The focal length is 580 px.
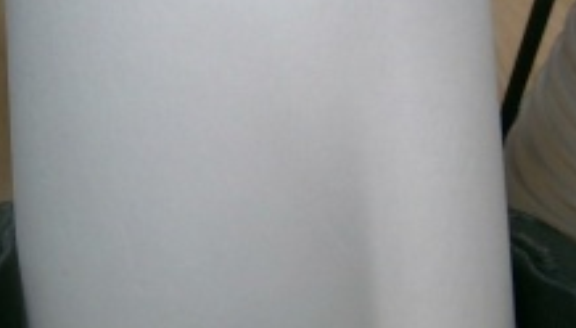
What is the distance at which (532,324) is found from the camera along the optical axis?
8.2 cm

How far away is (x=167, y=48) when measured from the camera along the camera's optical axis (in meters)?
0.065

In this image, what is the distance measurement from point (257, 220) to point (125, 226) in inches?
0.61

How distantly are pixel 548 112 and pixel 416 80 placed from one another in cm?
16.1

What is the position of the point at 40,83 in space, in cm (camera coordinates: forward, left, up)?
(7.0, 3.2, 1.0)

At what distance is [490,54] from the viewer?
0.272 ft

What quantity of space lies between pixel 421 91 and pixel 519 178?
17.8 centimetres

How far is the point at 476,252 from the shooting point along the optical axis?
75 mm

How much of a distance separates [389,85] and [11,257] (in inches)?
2.12

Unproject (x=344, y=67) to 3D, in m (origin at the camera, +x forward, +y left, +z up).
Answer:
(0.067, -0.006, 0.011)

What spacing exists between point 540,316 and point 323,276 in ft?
0.110

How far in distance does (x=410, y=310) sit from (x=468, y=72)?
0.031 m

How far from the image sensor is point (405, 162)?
0.229 feet

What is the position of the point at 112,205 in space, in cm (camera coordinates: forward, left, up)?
(6.5, 2.1, -0.5)

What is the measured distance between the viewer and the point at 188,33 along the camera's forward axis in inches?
2.54

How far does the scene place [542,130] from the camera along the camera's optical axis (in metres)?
0.218

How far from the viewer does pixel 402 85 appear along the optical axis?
2.77 inches

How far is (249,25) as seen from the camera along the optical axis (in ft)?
0.213
